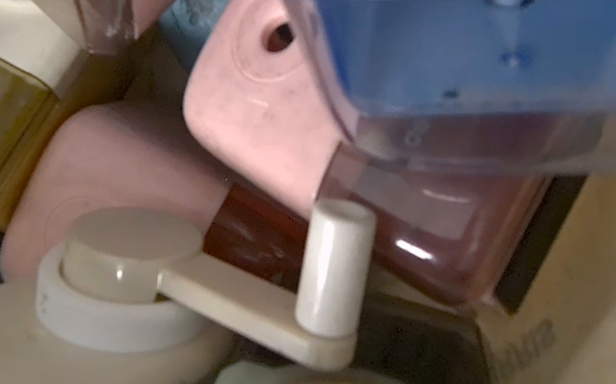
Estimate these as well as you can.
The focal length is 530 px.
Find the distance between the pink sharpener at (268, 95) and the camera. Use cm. 11.1cm.
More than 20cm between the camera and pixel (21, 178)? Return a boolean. false
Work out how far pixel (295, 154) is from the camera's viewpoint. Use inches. 4.3in from the camera.
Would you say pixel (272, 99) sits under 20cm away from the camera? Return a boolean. true
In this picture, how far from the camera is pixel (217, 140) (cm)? 11.6cm or so.
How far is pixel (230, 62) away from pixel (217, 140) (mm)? Roughly 16mm.
